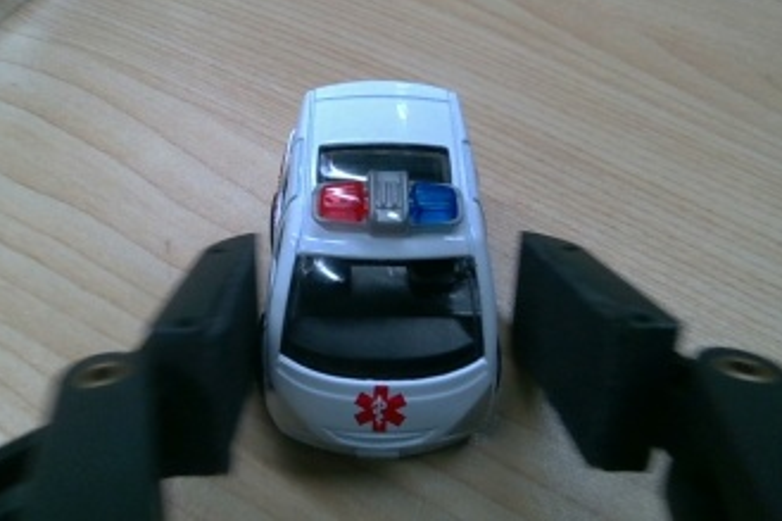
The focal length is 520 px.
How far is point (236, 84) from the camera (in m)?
0.147
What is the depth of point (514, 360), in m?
0.092
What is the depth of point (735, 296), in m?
0.113
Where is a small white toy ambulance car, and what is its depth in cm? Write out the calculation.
Pixel: (381, 319)
Opposite edges: (272, 268), (488, 268)
Apparent size = 488 - 272 = 216 px
Physical size ≈ 3.4 cm
Depth = focal length × physical size / apparent size = 520 × 3.4 / 216 = 8.2 cm
